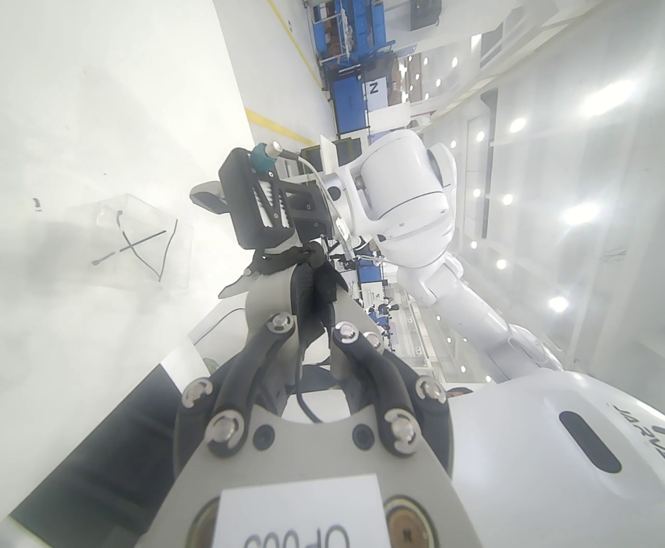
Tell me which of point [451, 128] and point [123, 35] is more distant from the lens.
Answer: Point [451, 128]
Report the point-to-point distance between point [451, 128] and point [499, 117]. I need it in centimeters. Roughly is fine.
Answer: Roughly 126cm
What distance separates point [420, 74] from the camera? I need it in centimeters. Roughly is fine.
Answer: Roughly 527cm
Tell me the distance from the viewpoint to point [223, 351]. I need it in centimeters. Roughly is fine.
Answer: Roughly 138cm
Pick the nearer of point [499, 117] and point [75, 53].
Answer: Point [75, 53]
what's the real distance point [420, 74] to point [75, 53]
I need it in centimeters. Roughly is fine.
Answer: Roughly 706cm
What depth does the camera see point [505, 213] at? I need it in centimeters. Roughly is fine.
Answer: Roughly 487cm
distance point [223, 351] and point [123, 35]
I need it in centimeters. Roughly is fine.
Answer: Roughly 137cm
